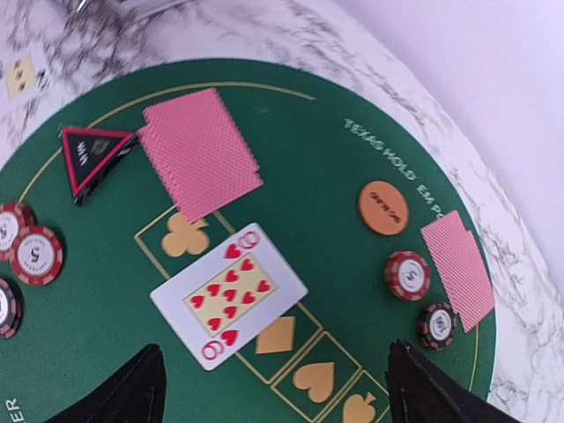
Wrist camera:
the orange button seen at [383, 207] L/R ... right
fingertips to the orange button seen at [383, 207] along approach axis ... 16.1cm
